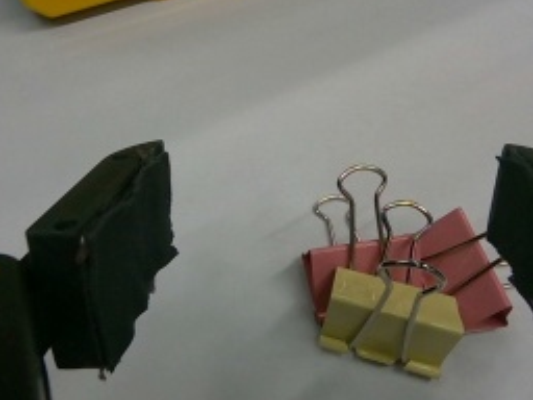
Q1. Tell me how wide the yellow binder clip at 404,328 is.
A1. 0.041 meters

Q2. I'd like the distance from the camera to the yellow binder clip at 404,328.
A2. 0.144 meters

